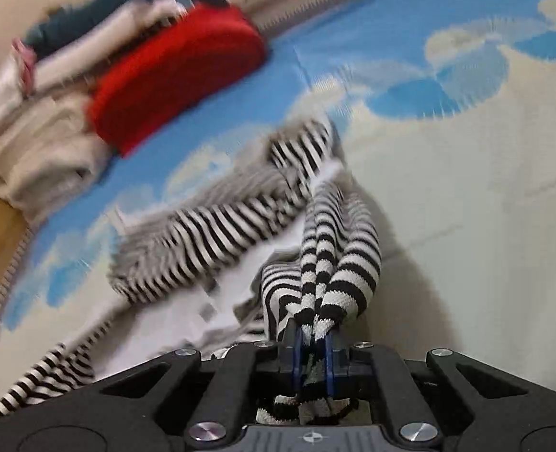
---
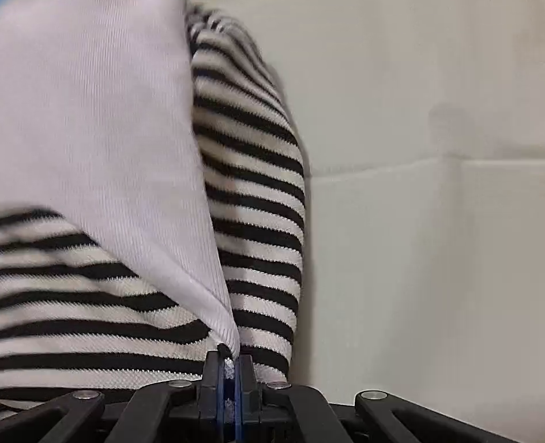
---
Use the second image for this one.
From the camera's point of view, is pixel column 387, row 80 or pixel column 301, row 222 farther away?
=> Pixel column 387, row 80.
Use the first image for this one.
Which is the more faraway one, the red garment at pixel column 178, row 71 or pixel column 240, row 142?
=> The red garment at pixel column 178, row 71.
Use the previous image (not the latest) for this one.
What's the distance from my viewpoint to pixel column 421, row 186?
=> ~390 millimeters.
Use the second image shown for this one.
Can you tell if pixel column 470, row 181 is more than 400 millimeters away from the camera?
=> No.
